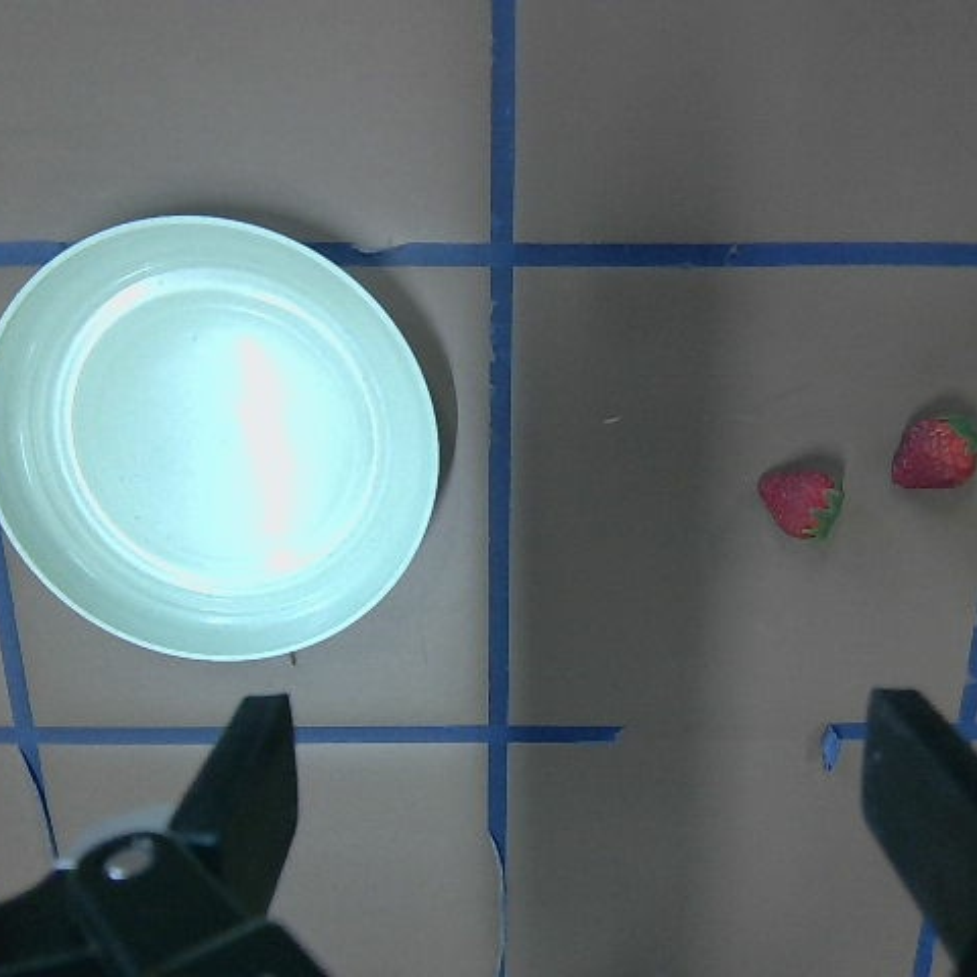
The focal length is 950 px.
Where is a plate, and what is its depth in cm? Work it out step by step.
Location: (206, 438)
Opposite edges: (208, 218), (208, 660)
Apparent size = 660 - 218 = 442 px
True size ≈ 19.8 cm
Depth = focal length * true size / apparent size = 950 * 19.8 / 442 = 42.6 cm
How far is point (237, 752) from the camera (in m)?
0.12
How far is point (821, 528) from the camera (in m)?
0.42
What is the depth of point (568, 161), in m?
0.40
